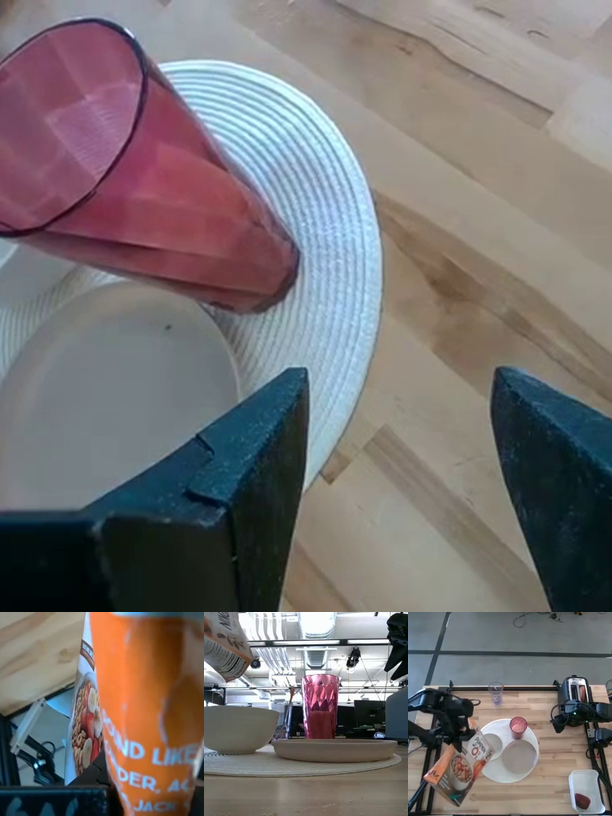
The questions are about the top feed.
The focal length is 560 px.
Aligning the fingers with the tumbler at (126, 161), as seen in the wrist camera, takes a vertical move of 36 millimeters up.
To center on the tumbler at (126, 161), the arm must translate left.
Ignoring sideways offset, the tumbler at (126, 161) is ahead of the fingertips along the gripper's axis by 95 millimeters.
